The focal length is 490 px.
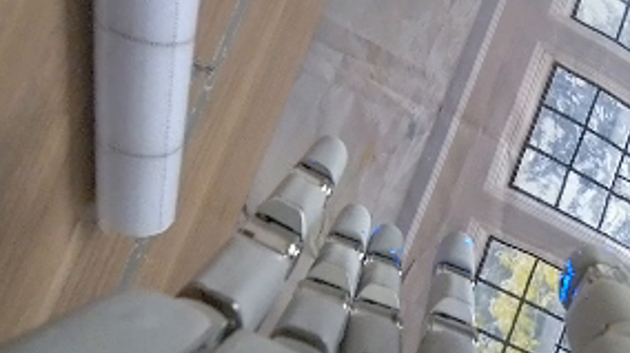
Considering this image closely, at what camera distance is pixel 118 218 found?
0.842 ft

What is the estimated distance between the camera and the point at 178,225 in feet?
1.34

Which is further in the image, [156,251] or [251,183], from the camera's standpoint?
[251,183]

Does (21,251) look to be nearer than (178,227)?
Yes

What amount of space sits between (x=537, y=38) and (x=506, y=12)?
5.2 centimetres

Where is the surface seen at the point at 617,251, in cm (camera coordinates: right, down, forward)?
(39.9, 8.9, 58.4)

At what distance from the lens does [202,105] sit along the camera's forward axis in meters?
0.38

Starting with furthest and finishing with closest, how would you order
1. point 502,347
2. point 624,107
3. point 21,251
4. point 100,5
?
point 624,107 > point 502,347 > point 21,251 > point 100,5

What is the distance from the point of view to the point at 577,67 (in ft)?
2.05

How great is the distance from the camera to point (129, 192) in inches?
9.82

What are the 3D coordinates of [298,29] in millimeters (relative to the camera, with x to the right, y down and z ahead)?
(-12, -142, 568)

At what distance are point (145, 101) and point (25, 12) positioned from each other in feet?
0.16

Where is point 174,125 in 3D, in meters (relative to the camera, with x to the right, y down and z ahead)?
(-0.060, -0.019, 0.241)

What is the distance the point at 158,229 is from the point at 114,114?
62 mm

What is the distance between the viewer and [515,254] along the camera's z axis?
58.3 cm

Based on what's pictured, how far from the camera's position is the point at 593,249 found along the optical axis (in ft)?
1.92

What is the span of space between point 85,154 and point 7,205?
45 mm

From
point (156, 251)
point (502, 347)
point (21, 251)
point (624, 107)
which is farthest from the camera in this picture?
point (624, 107)

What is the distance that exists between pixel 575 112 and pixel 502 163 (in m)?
0.12

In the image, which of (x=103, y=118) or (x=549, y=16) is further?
(x=549, y=16)

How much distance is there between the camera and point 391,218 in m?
0.60

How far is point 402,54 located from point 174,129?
0.45m

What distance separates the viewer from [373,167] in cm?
61.5
